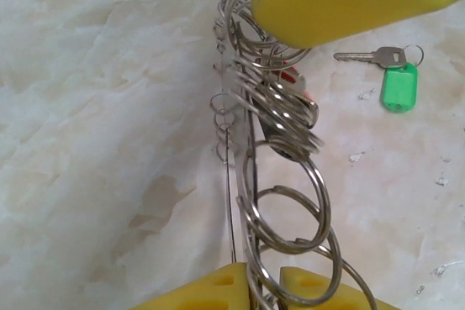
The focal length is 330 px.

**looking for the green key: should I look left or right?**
right

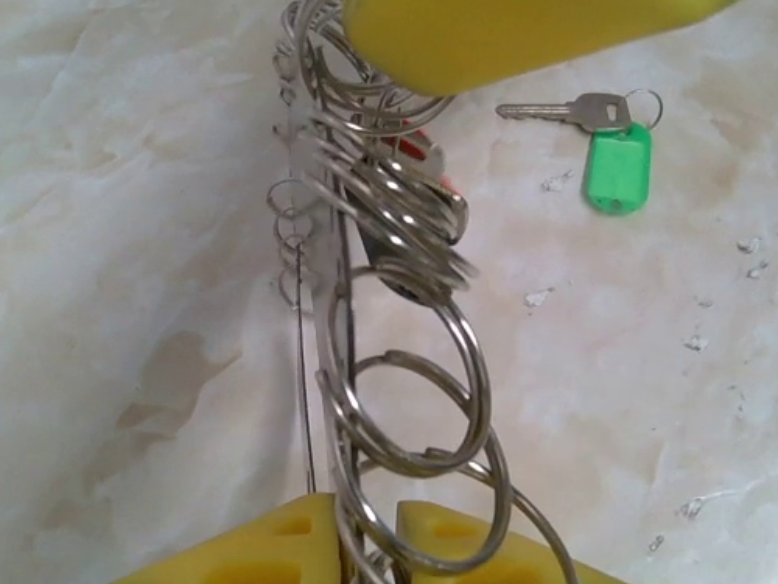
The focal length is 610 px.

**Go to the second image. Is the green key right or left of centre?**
right

